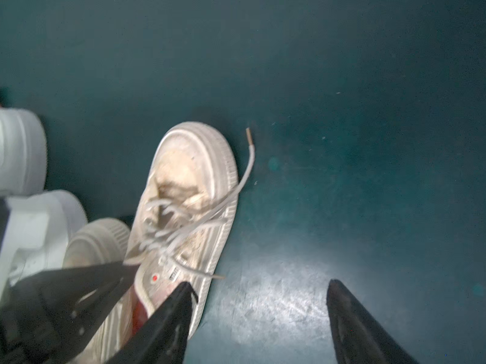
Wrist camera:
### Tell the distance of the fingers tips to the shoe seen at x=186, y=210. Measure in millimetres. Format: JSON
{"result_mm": 137}

